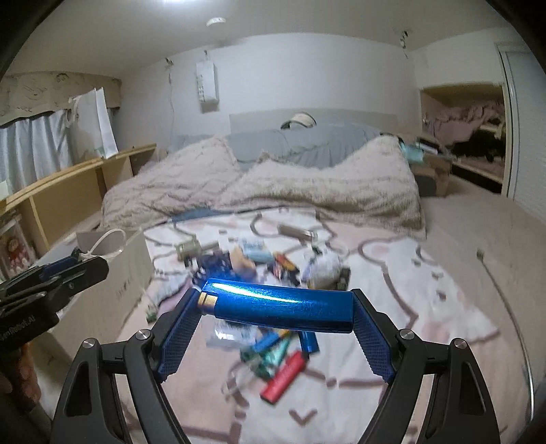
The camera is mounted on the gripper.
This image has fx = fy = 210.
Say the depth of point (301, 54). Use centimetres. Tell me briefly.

The camera sees point (301, 54) at a depth of 97.1 cm.

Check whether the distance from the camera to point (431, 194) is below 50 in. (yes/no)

yes

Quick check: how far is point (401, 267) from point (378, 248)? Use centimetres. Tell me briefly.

The estimated distance from point (378, 248) to point (401, 267) is 8.0 cm.

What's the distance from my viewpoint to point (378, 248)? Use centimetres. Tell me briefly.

Point (378, 248) lies at roughly 42.1 cm from the camera.

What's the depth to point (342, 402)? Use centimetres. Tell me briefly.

Point (342, 402) is at a depth of 16.2 cm.

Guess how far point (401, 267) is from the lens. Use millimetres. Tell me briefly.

From the lens, point (401, 267) is about 349 mm away.

